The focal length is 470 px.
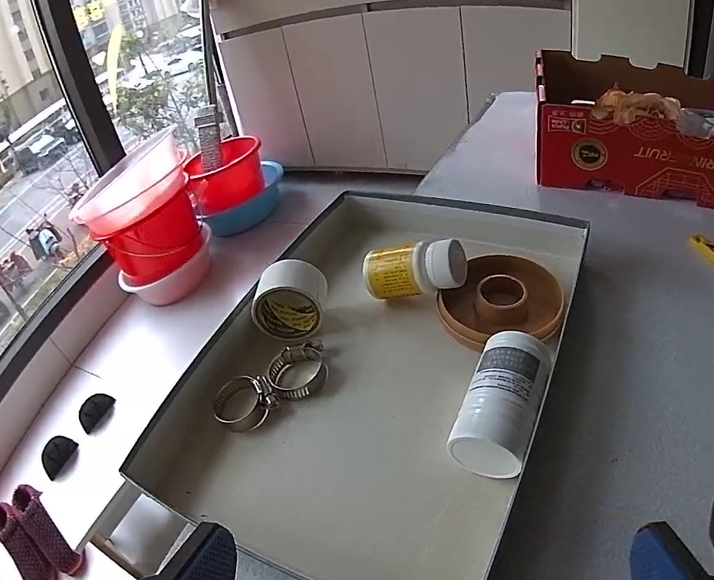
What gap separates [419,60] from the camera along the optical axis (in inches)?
48.17

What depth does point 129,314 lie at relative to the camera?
139.1cm

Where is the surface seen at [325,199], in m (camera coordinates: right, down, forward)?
(-0.112, -0.314, 1.607)

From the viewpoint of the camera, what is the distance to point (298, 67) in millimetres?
1413

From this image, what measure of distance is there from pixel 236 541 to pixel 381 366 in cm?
13.5

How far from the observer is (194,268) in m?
1.350

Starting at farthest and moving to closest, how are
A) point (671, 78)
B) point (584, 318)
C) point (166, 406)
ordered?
point (671, 78) > point (584, 318) > point (166, 406)

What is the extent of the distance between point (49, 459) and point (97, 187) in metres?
0.819

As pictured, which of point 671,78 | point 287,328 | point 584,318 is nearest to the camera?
point 584,318

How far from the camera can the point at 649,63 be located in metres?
0.820

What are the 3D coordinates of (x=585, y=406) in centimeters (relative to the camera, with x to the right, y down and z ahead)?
(12.9, 6.3, 23.8)

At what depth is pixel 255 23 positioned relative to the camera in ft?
4.461

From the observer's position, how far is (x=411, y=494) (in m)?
0.220

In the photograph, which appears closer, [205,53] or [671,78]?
[671,78]

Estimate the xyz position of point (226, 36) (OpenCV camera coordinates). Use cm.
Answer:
(-48.0, -90.7, 144.9)

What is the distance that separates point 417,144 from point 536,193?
1069 millimetres

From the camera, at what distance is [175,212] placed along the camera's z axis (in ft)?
4.114

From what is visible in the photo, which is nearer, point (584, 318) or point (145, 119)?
point (584, 318)

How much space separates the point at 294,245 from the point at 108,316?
130.8 centimetres

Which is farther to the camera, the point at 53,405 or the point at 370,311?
the point at 53,405

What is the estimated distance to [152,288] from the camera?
130.7 centimetres

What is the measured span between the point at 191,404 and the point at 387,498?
0.136 m

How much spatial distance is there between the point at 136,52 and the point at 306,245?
148.8 cm
